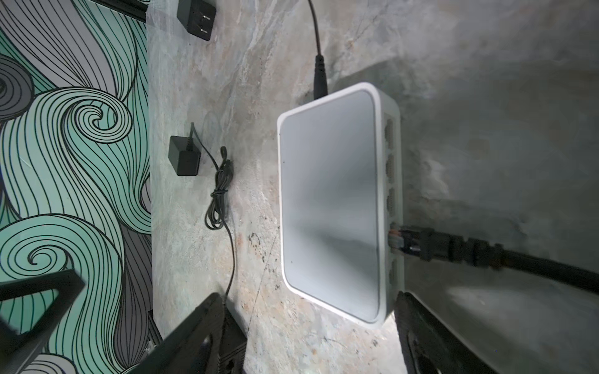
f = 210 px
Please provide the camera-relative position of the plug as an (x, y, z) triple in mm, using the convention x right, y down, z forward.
(42, 23, 87)

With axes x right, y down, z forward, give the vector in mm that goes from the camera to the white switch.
(11, 8, 104)

